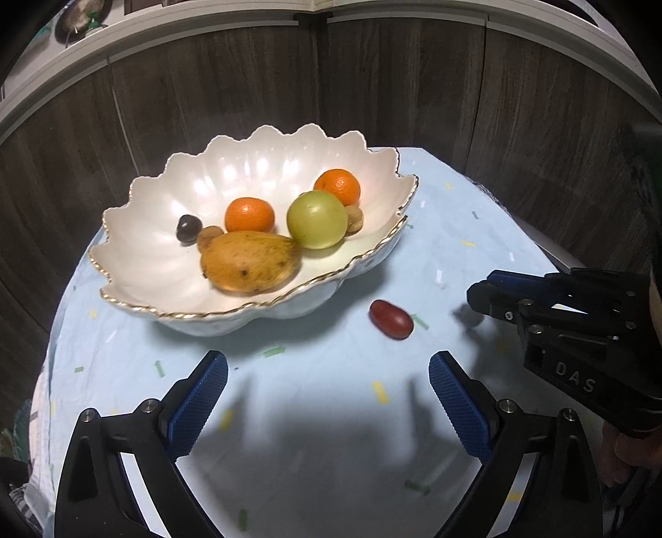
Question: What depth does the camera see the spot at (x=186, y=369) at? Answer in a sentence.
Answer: Its depth is about 0.149 m.

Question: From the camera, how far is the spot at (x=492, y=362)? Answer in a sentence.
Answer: The camera is 0.144 m from the spot at (x=492, y=362).

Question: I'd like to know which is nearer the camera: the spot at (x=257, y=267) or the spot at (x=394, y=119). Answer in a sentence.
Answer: The spot at (x=257, y=267) is closest.

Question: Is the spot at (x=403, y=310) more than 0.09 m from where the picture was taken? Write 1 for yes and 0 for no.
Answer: 1

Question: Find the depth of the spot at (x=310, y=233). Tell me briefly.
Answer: About 0.185 m from the camera.

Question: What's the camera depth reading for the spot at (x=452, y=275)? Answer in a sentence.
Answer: The depth is 0.197 m.

